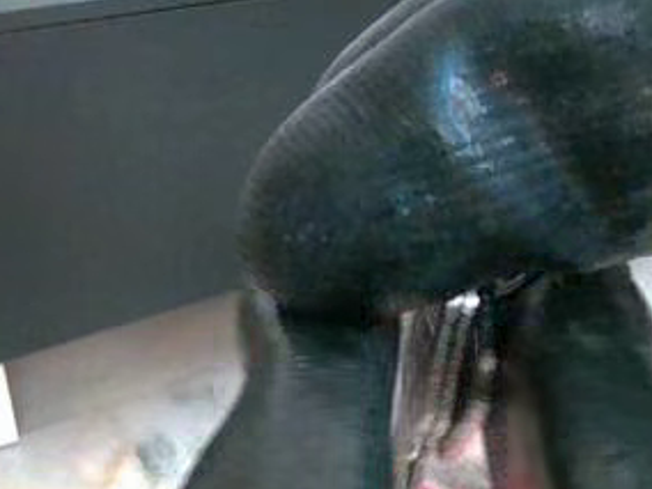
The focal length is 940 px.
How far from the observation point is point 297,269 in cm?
7.3

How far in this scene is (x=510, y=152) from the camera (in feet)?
0.22

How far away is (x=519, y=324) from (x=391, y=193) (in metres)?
0.02

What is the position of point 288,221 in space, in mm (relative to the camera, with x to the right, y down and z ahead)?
(-3, -2, 73)

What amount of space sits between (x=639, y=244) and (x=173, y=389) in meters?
1.15

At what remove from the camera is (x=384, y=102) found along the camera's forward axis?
6.9 cm

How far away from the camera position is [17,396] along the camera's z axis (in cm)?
116.3

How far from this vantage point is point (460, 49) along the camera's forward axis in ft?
0.22

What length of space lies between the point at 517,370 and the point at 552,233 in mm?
12

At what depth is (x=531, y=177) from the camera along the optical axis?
0.07 m

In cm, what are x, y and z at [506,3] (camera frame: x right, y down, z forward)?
(1.3, -1.7, 6.6)

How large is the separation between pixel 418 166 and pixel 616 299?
0.02 m

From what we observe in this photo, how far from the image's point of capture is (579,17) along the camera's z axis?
0.207ft

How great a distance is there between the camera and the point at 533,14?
0.211 ft

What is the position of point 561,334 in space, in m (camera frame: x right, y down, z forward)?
(0.018, 0.007, 0.071)

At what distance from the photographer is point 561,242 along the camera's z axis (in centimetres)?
7.0

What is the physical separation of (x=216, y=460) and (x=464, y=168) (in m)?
0.03
